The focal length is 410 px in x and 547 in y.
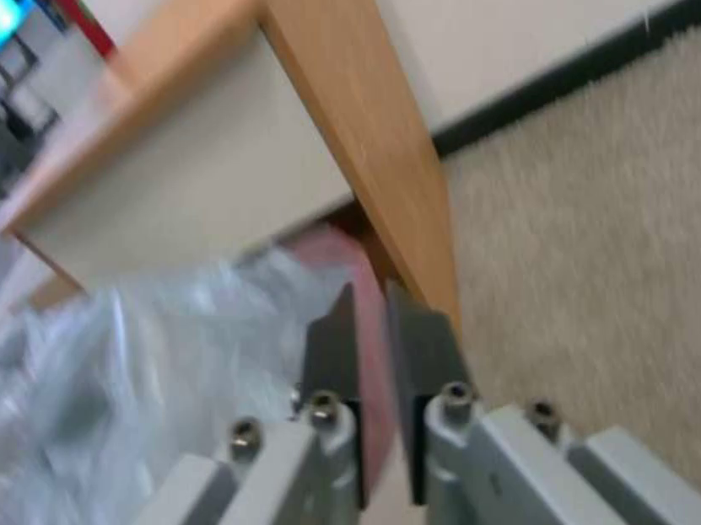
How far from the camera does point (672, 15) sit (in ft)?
2.06

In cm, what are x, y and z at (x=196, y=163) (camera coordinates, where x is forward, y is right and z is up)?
(39.5, -14.9, 7.2)

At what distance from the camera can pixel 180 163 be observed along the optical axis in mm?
396

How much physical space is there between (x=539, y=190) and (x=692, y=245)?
8.01 inches

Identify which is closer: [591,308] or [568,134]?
[591,308]

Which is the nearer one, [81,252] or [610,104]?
[81,252]

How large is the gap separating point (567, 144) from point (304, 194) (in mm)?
473

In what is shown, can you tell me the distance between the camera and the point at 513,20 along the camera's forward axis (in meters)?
0.64

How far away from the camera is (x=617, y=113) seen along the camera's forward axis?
640 millimetres

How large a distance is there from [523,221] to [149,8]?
2.113 ft

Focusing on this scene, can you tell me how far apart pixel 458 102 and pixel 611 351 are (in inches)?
15.51

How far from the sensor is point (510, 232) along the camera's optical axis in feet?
2.11

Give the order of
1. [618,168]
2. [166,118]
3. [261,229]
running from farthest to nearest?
[618,168] > [261,229] > [166,118]

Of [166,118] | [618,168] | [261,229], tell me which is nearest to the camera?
[166,118]

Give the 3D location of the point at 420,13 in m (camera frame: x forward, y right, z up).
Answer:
(0.644, 0.108, 0.290)

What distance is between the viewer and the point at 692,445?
406 mm

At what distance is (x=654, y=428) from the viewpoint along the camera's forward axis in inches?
16.87

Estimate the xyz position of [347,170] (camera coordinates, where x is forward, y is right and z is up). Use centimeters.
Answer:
(38.8, -0.3, 6.5)

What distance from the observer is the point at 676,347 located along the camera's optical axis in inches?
17.97

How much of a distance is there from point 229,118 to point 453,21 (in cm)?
43.5

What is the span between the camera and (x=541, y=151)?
26.91 inches

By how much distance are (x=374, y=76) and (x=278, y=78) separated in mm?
204

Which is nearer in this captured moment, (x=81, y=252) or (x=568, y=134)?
(x=81, y=252)
